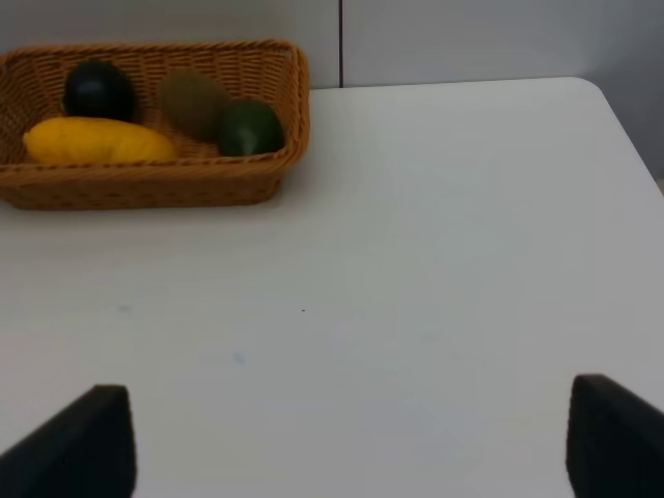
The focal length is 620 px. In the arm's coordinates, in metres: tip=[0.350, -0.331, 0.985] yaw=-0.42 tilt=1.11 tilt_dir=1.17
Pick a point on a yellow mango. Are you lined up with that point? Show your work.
Yellow mango: at (58, 140)
Going straight down, the gripper lands: below the picture
Error right in the picture ≈ -0.222 m
Error up in the picture ≈ 0.329 m
Picture right, in the arm's axes = (cos(yaw), sin(yaw)) = (cos(-0.42), sin(-0.42)) = (0.913, -0.408)
Picture up, in the arm's axes = (-sin(yaw), cos(yaw)) = (0.408, 0.913)
Move = error right × picture right + error up × picture up = -0.222 × (0.913, -0.408) + 0.329 × (0.408, 0.913) = (-0.068, 0.391) m
Target = tip + move = (0.350, -0.331) + (-0.068, 0.391) = (0.282, 0.060) m
Distance to move = √((-0.068)² + 0.391²) = 0.397 m
Lined up (within 0.02 m)? 0.397 ≥ 0.02, so no
